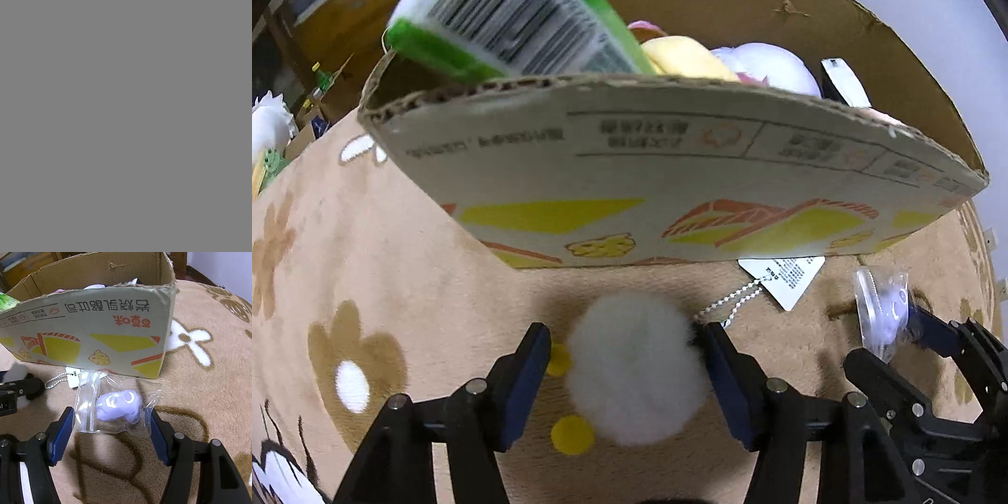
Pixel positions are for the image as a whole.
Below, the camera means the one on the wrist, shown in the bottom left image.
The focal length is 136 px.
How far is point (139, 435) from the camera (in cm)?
12.2
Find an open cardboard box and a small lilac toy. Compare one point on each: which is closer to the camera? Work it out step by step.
Open cardboard box: at (89, 327), depth ~ 9.8 cm
Small lilac toy: at (119, 406), depth ~ 12.3 cm
Compare the depths: 9.8 < 12.3
Closer: open cardboard box
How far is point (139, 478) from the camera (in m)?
0.100
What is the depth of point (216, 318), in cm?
17.0
